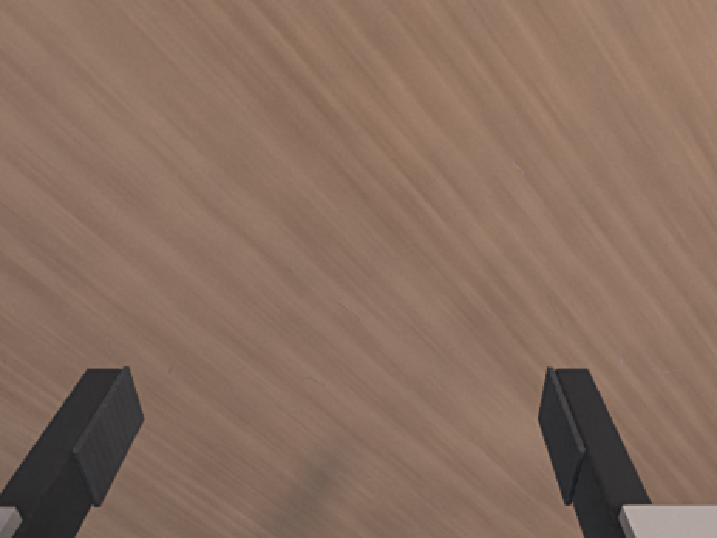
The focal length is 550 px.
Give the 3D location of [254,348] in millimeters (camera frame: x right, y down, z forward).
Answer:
(-41, 32, 227)

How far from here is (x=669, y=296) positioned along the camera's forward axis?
0.680ft

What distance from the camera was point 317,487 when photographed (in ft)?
0.865

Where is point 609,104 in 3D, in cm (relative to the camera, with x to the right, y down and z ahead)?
(8.2, -5.4, 17.4)

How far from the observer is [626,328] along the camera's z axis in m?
0.215

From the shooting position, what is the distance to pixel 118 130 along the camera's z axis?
0.186m

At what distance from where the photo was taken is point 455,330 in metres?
0.219

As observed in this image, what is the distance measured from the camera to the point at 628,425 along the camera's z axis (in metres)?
0.239

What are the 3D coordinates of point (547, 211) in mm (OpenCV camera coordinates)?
(68, -21, 193)

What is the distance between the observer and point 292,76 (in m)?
0.175

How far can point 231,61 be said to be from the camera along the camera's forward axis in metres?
0.174

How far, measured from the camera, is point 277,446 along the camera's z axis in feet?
0.826
